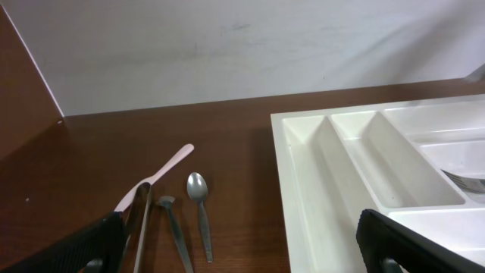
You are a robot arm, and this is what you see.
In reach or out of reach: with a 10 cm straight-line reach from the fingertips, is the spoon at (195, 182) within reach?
no
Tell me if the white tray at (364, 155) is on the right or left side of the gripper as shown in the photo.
right
